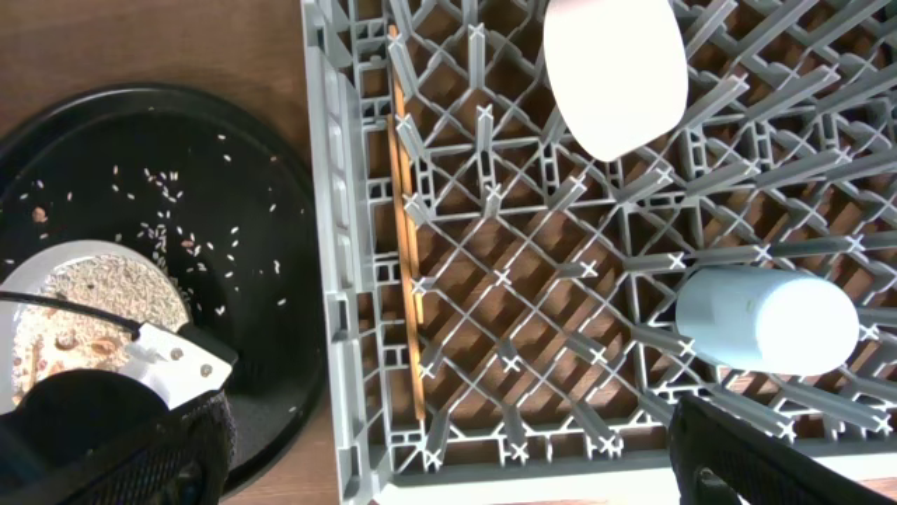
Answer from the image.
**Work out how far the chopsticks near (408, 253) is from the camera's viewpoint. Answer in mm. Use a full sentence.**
Seen from the camera, the chopsticks near (408, 253) lies at a depth of 366 mm.

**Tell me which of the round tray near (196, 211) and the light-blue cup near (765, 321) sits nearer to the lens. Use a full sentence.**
Looking at the round tray near (196, 211) and the light-blue cup near (765, 321), the camera sits closer to the light-blue cup.

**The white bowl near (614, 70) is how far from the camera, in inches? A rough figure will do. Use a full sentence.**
The distance between the lens and the white bowl near (614, 70) is 11 in.

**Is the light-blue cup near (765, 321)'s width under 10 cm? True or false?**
True.

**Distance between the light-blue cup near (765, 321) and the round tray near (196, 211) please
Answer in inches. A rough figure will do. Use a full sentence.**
The 3D distance between the light-blue cup near (765, 321) and the round tray near (196, 211) comes to 17 in.

